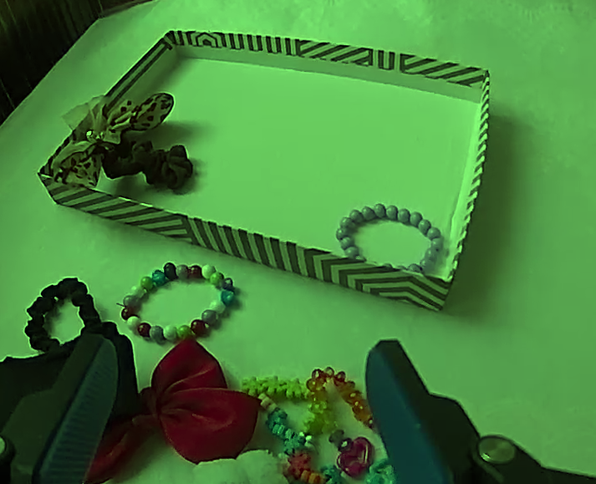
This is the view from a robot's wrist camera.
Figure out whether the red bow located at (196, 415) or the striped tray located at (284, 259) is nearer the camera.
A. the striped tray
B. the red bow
B. the red bow
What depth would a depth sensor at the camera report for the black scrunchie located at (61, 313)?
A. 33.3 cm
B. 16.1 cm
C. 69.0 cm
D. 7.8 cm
A. 33.3 cm
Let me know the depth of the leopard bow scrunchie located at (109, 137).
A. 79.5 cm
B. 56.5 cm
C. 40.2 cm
C. 40.2 cm
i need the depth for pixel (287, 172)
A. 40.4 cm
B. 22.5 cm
A. 40.4 cm
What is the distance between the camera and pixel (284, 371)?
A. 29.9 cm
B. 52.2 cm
A. 29.9 cm
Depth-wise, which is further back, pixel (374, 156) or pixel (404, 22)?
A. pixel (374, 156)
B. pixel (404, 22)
B. pixel (404, 22)
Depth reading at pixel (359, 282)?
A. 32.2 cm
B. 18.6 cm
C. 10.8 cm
A. 32.2 cm
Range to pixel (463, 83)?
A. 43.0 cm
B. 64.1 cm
A. 43.0 cm
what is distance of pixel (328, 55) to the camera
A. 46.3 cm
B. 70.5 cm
A. 46.3 cm
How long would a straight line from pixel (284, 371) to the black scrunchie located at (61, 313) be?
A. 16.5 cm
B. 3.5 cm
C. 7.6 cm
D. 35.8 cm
A. 16.5 cm
